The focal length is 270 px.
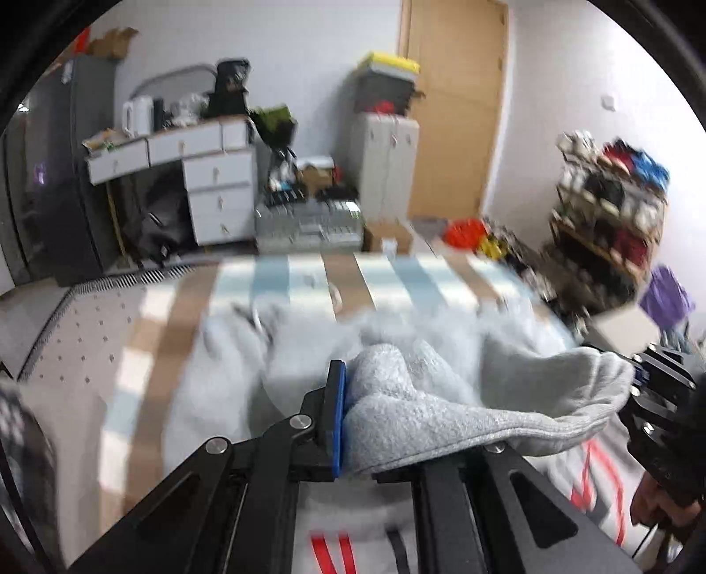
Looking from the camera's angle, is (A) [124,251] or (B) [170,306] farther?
(A) [124,251]

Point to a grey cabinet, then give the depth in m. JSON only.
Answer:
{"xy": [388, 159], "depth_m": 1.223}

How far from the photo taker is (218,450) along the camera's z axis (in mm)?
63

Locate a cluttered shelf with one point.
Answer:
[609, 199]

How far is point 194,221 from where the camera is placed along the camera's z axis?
1.191 metres

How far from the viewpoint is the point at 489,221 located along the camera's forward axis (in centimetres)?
187.9

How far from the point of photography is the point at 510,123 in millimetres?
1447

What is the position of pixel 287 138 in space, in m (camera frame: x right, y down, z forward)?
(-0.355, -0.879, 1.245)

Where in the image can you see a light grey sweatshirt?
(419, 398)

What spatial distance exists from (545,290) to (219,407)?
1447mm

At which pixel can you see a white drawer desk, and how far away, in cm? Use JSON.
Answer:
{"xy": [212, 177], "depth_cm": 108.2}

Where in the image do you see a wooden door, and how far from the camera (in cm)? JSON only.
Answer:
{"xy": [459, 111], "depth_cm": 150.0}

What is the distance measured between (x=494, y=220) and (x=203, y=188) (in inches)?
78.80

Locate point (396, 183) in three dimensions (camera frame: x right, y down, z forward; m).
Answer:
(0.229, -0.621, 1.311)

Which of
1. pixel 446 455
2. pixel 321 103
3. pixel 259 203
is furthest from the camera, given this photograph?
pixel 321 103

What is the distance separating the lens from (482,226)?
1672mm

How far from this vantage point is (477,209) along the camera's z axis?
2.035 meters

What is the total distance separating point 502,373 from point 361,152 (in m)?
1.281

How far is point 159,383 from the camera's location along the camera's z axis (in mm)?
202

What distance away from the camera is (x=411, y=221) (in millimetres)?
1937

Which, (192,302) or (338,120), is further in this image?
(338,120)

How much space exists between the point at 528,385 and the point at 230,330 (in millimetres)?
227
